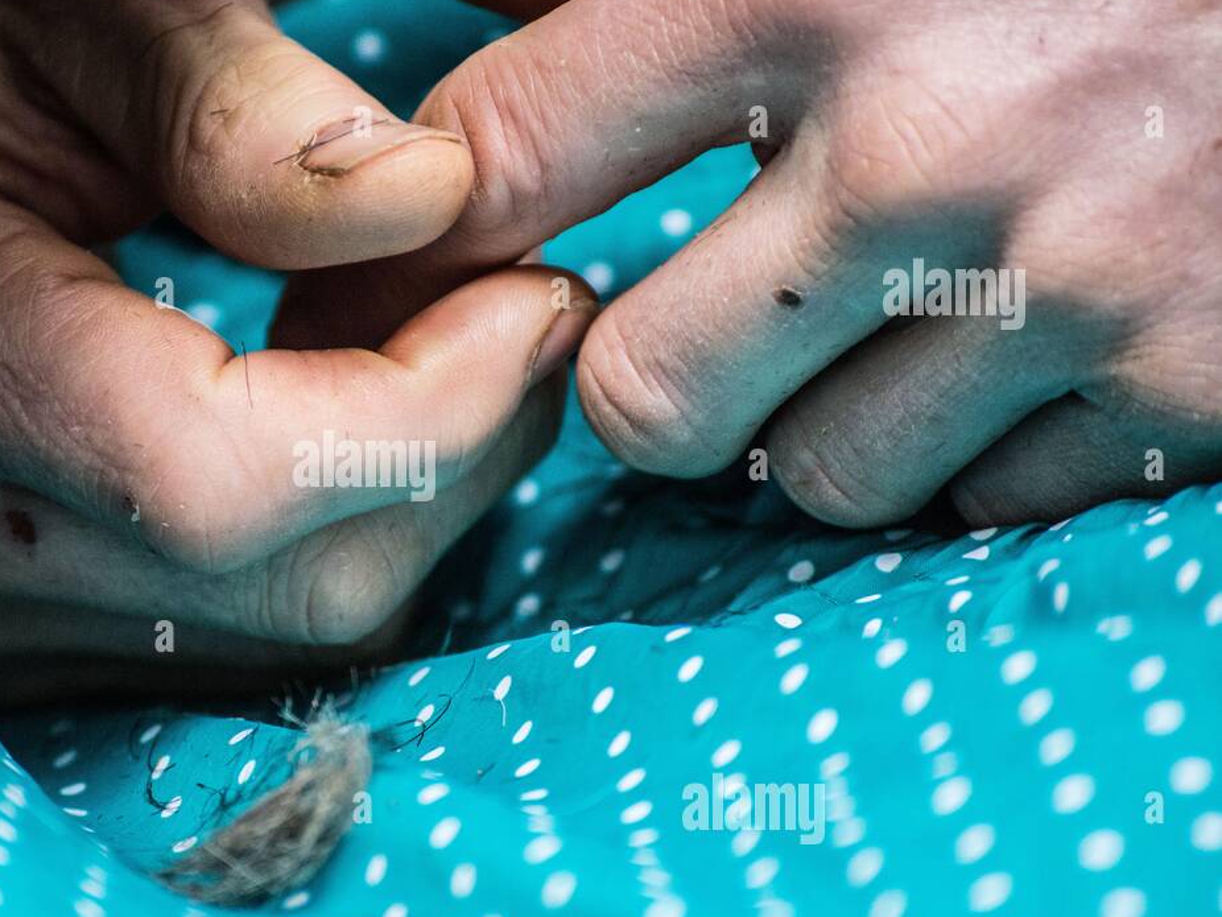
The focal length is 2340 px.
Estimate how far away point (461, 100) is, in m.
0.27
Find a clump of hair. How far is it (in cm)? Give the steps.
Pixel: (284, 822)
Edge pixels: (205, 901), (368, 728)
Apparent span = √((368 − 205)² + (901 − 728)²) = 238 px
True span ≈ 2.4 cm
Depth = focal length × true span / apparent span = 2340 × 2.4 / 238 = 23.6 cm
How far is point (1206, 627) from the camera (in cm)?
22.5
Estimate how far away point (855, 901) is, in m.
0.21
